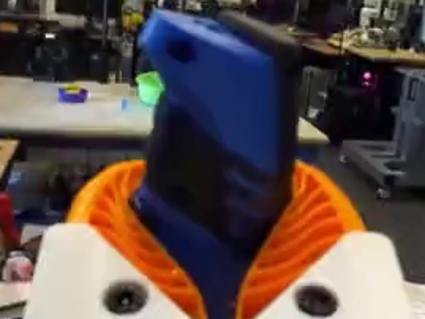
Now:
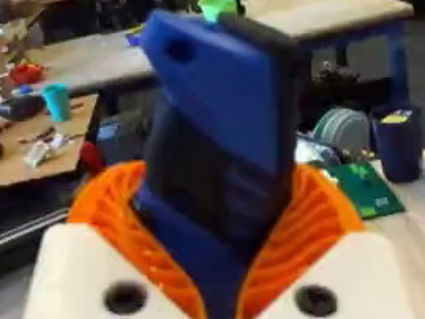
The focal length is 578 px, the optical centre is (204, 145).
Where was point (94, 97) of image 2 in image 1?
[14, 143]
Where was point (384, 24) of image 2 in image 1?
[301, 147]
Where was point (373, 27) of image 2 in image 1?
hidden
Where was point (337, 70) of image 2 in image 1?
hidden
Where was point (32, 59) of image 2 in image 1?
out of view
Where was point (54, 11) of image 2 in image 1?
out of view
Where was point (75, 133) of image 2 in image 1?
out of view
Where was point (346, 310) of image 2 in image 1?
on the gripper
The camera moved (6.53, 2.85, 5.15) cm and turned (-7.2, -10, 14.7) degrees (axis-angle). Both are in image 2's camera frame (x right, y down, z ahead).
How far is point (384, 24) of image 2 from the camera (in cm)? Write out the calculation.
In image 1: (301, 147)
Lens distortion: small
Corrected for the turn = (301, 147) rotated by (7.2, 10, -14.7) degrees = (397, 33)
Disparity in x = 397 − 384 = 13 px
Pixels from centre = 397 − 204 = 193 px
Depth = (focal length × move right − pixels from centre × move ahead) / disparity = (578 × 6.53 − 193 × 5.15) / 13 = (3774.34 − 993.95) / 13 = 2780.39 / 13 = 213.9 cm
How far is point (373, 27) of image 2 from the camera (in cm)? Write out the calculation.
In image 1: hidden, so can't triangulate
Depth by eye ≈ 216.3 cm
